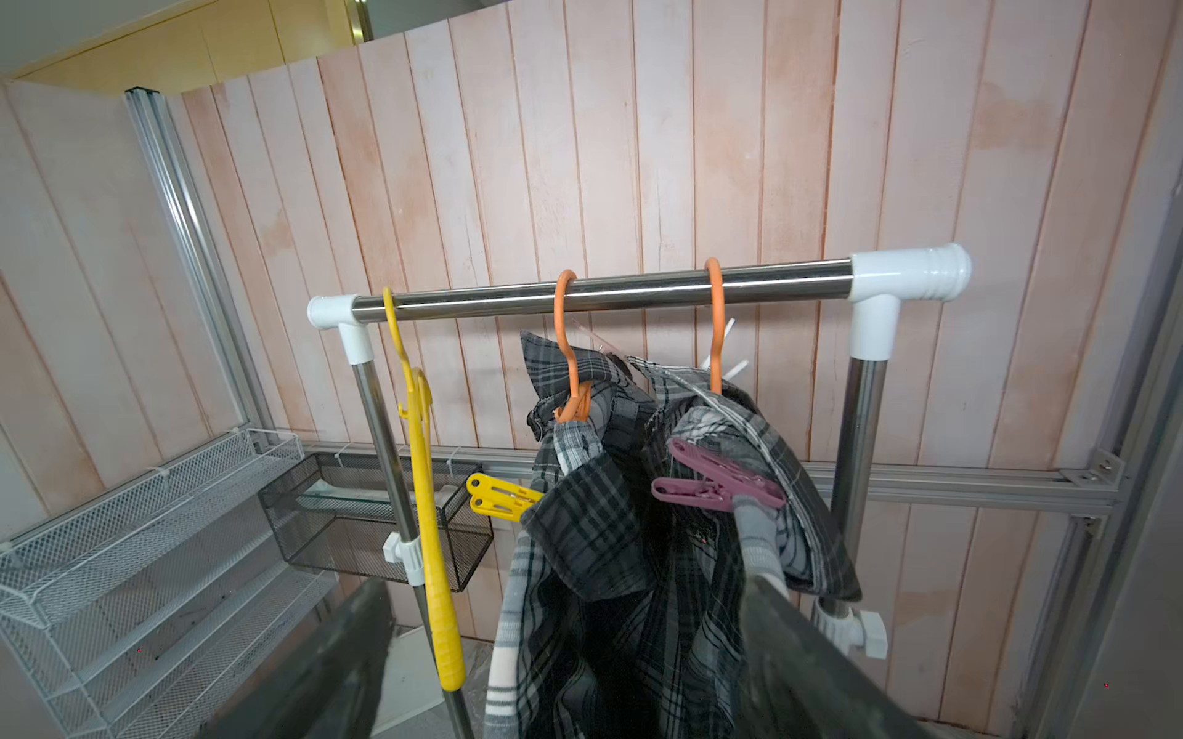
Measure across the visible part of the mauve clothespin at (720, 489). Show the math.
True size ≈ 2.4 cm
Endpoints: (712, 510), (732, 461)
Apparent size = √((732 − 712)² + (510 − 461)²) = 53 px
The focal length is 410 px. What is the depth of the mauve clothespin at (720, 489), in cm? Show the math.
Distance = focal length × true size / apparent size = 410 × 2.4 / 53 = 18.6 cm
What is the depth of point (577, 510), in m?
0.225
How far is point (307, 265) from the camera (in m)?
0.667
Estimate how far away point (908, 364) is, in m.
0.470
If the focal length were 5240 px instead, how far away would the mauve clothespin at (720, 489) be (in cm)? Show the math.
Distance = focal length × true size / apparent size = 5240 × 2.4 / 53 = 237.3 cm
